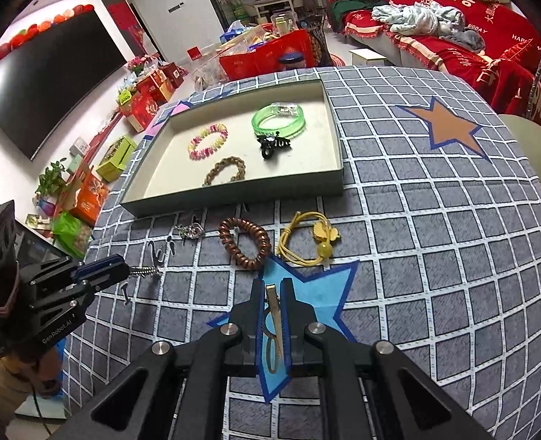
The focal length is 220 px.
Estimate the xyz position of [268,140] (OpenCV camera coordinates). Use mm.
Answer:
(-3, -97, 258)

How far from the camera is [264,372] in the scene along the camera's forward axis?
5.81 inches

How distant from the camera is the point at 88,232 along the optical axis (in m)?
1.172

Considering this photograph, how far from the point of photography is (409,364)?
2.05 inches

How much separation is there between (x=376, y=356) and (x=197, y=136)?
36.1 centimetres

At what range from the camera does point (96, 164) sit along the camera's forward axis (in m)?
1.430

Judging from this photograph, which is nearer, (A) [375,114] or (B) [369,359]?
(B) [369,359]

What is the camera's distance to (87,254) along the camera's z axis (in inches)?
11.35

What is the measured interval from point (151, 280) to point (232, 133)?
0.234m

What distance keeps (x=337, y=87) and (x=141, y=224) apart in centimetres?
39.1

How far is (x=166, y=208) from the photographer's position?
0.260 meters

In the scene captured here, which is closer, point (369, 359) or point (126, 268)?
point (369, 359)

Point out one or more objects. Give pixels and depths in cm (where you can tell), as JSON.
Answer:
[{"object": "clear clip", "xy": [188, 231]}, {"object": "yellow cord tie", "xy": [308, 242]}, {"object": "braided band", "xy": [225, 170]}, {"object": "brown coil tie", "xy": [244, 247]}, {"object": "green bangle", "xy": [278, 120]}, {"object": "shallow box tray", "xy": [236, 197], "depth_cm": 23.1}]

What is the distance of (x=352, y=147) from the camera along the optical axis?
0.245m

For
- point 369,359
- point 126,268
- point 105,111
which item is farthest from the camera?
point 105,111

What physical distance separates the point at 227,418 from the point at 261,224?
18.8 centimetres

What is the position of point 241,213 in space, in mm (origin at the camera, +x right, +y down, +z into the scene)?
(-30, -7, 234)

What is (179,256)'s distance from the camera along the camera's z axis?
22.7cm
